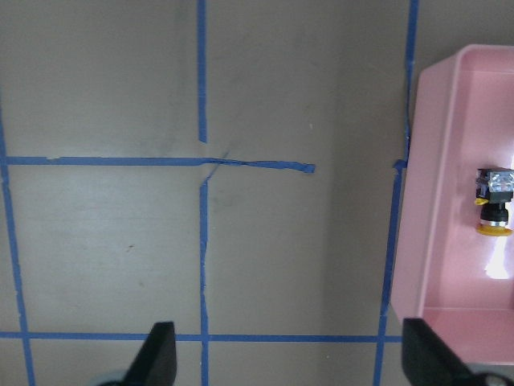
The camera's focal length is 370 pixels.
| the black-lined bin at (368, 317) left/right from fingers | no black-lined bin in this image |
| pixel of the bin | (418, 201) |
